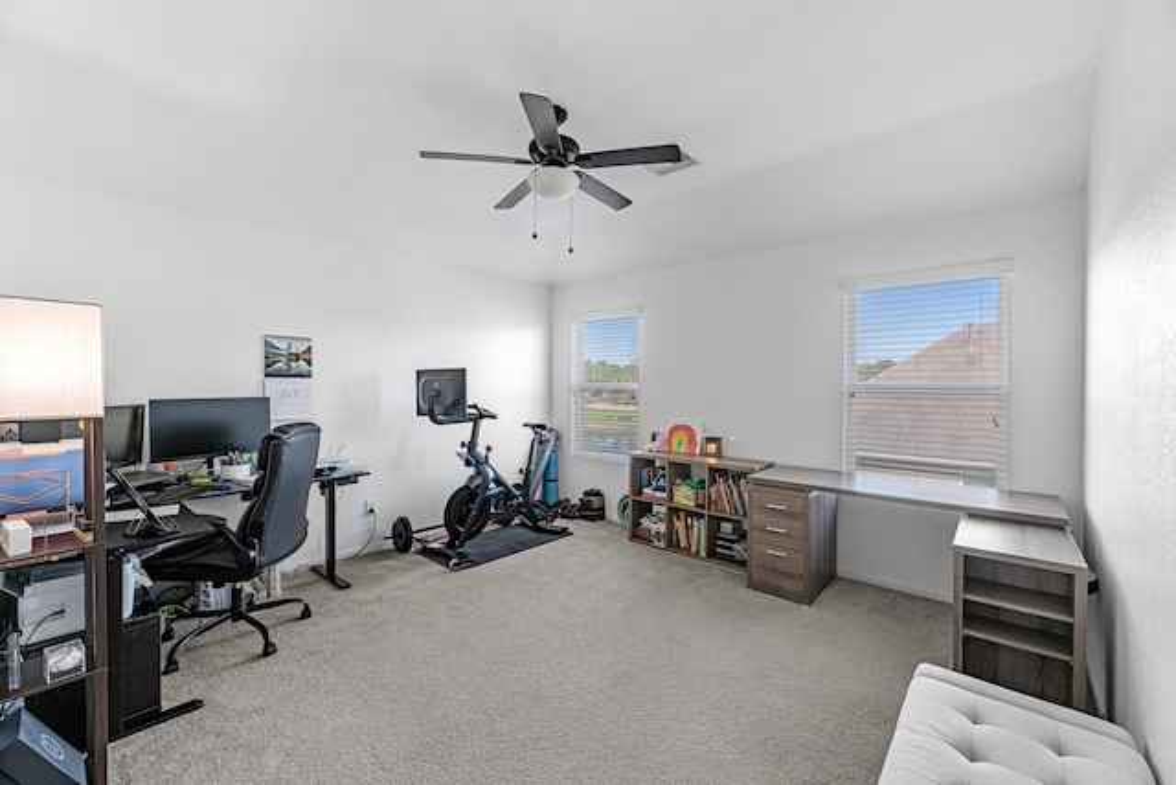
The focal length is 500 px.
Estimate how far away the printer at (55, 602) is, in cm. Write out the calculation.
Endpoints: (49, 564), (49, 640)
True span ≈ 26.8 cm
Apparent span = 640 - 564 = 76 px
Depth = focal length * true span / apparent span = 500 * 26.8 / 76 = 176.3 cm
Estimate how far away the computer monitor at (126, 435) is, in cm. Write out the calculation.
Endpoints: (124, 405), (124, 467)
True span ≈ 35.9 cm
Apparent span = 467 - 405 = 62 px
Depth = focal length * true span / apparent span = 500 * 35.9 / 62 = 289.5 cm
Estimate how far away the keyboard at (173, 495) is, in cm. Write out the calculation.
Endpoints: (146, 500), (210, 486)
True span ≈ 36.6 cm
Apparent span = sqrt((210 - 146)^2 + (500 - 486)^2) = 66 px
Depth = focal length * true span / apparent span = 500 * 36.6 / 66 = 277.3 cm
